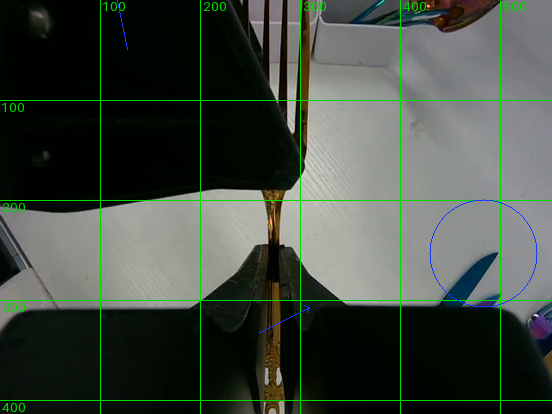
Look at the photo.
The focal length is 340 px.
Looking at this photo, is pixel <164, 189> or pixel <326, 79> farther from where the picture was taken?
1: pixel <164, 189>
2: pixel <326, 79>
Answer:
2
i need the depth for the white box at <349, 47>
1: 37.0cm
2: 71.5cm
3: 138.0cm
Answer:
1
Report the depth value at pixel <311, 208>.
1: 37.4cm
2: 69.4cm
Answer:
1
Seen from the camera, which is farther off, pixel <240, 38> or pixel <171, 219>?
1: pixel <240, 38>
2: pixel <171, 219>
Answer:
2
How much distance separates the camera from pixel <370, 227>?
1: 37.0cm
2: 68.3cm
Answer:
1
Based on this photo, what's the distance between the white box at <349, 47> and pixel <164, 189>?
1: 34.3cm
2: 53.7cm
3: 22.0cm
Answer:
1
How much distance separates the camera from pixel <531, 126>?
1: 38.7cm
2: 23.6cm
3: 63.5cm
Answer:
1
